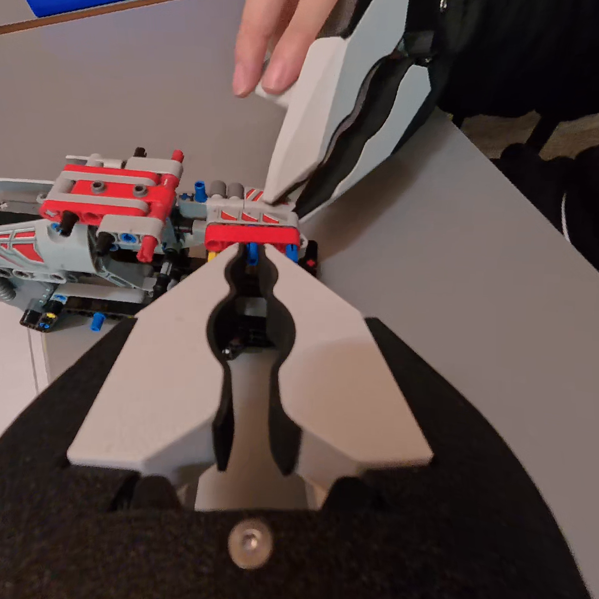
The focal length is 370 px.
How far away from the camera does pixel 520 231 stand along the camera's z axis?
9.72 inches

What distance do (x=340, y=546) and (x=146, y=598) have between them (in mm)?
25

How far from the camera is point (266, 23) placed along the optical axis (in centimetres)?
16.9

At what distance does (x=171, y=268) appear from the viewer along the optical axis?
166mm

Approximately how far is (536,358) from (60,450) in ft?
0.696

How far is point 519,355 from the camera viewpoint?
204mm

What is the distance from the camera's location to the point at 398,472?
67 mm

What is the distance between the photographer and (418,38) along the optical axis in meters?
0.181

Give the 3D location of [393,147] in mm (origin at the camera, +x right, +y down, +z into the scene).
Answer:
(45, -77, 195)

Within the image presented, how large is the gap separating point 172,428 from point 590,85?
0.391 meters

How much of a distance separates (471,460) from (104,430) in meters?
0.066

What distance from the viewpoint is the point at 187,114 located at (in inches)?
12.05

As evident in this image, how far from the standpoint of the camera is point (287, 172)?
0.152 m

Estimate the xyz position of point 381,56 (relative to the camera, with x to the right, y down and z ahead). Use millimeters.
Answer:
(33, -102, 158)

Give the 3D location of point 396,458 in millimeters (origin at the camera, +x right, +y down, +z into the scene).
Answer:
(16, 28, 68)

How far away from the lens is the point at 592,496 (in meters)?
0.173
